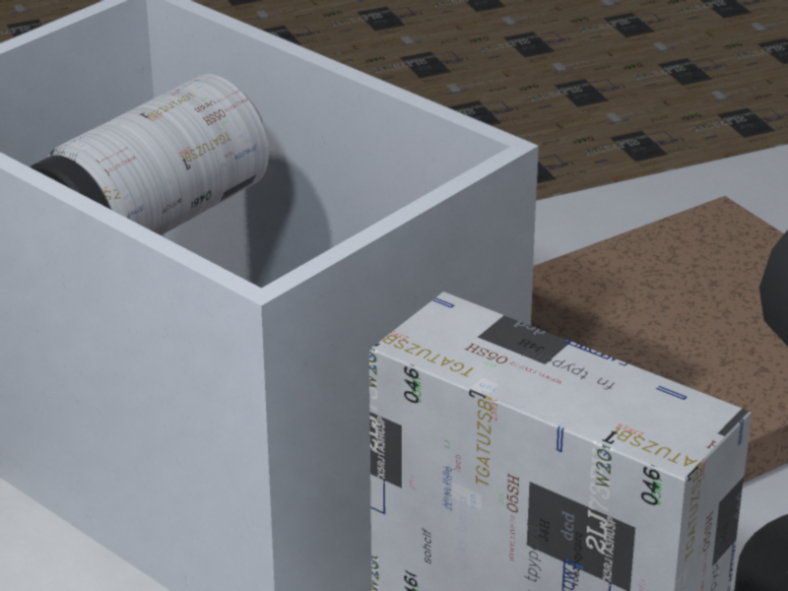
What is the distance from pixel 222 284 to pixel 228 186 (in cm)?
17.3

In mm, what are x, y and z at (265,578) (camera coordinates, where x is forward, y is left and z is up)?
(1004, 64, -142)

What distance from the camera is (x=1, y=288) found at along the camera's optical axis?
1.06 meters

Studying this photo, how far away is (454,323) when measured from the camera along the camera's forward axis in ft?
3.03

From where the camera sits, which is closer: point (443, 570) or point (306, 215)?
point (443, 570)

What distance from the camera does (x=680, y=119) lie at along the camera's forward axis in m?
3.45

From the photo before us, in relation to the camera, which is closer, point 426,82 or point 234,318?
point 234,318

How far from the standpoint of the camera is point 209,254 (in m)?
1.26

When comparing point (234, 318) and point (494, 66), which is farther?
point (494, 66)

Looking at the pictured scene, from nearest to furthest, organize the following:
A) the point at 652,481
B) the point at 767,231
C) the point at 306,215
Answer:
the point at 652,481 < the point at 306,215 < the point at 767,231

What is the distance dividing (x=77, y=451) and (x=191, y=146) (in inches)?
6.94

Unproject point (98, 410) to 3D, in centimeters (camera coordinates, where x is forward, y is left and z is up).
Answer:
(104.8, 15.5, -6.0)

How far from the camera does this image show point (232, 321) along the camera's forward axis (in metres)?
0.93

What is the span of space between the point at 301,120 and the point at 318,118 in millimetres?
15

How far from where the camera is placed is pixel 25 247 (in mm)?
1030

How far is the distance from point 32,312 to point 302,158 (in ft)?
0.63

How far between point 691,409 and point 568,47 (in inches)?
112.67

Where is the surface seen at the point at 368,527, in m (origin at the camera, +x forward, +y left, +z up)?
(1.047, 0.013, -0.121)

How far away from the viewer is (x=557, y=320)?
1236 mm

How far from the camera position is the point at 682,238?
51.78 inches

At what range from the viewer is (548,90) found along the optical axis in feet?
11.61

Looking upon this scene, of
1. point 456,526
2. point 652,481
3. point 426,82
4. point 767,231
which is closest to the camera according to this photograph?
point 652,481

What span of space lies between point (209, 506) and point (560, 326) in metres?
0.31
